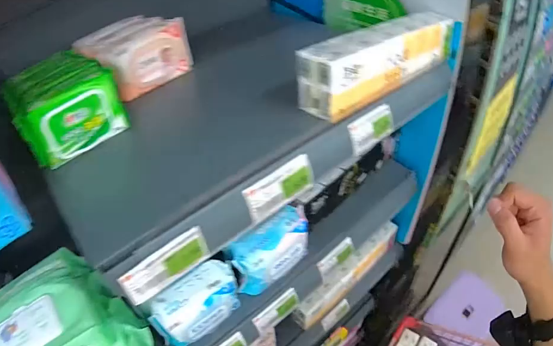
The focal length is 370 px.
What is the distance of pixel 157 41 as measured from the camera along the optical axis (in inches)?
18.24

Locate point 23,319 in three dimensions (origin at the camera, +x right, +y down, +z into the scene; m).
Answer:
(-0.287, 0.158, 0.320)

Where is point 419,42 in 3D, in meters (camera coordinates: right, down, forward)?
(0.194, -0.179, 0.447)

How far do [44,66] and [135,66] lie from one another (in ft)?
0.51

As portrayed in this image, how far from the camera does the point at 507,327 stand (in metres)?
0.33

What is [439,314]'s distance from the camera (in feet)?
3.88

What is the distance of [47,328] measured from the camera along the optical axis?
31.5 cm

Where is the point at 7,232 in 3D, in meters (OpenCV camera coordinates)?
(-0.280, 0.053, 0.305)

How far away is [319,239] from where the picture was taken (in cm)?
59.2

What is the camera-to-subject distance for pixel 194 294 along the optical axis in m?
0.43

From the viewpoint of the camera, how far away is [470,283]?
4.207ft

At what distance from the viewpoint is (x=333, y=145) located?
15.71 inches

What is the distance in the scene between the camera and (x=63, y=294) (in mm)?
349
